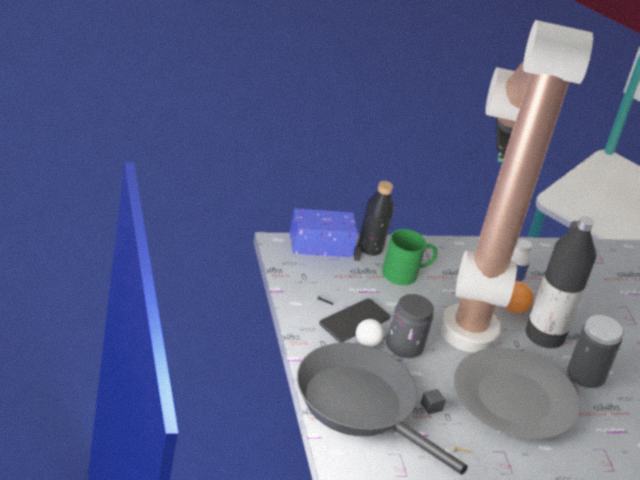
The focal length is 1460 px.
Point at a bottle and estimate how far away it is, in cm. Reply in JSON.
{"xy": [562, 286], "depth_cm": 299.7}
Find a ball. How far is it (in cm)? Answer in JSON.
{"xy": [370, 333], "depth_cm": 296.2}
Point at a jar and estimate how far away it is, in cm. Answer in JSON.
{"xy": [595, 351], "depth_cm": 295.5}
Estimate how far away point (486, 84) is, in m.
5.475
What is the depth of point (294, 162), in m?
4.851
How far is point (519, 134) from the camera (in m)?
2.762
